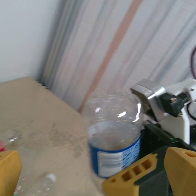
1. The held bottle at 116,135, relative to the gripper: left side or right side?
right
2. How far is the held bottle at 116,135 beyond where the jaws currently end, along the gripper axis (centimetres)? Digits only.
5.7
